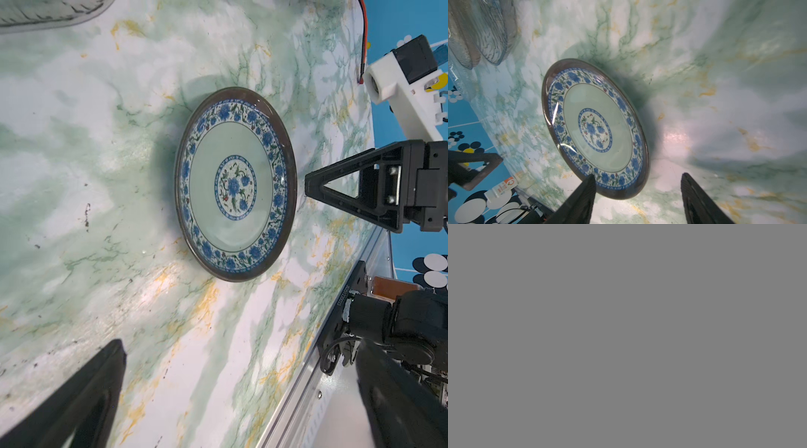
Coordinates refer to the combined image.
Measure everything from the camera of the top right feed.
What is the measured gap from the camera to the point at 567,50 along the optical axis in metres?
0.130

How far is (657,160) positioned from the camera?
0.388ft

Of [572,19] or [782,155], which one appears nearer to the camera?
[782,155]

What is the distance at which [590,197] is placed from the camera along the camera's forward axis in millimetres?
87

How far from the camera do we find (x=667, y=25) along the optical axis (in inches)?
3.19

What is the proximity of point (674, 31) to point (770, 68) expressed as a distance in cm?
5.5

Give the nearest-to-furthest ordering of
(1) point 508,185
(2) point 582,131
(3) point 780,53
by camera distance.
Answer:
(3) point 780,53, (2) point 582,131, (1) point 508,185

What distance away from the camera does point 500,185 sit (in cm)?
48.0

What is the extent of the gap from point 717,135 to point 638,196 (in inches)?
4.42

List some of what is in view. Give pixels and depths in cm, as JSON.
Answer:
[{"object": "countertop", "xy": [677, 135], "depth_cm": 10.1}, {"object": "blue-white patterned plate", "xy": [595, 128], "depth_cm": 14.2}]

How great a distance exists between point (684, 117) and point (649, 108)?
0.028 metres

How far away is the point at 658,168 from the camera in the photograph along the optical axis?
0.395ft

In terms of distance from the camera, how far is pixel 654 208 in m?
0.141

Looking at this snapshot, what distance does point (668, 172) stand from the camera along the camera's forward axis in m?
0.116

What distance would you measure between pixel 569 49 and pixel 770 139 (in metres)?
0.174

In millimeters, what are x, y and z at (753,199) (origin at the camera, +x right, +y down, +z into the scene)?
(84, 60, 89)

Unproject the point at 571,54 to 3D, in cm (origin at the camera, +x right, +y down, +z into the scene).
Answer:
(-6.5, -5.3, 12.9)

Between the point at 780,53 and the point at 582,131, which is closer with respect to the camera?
the point at 780,53
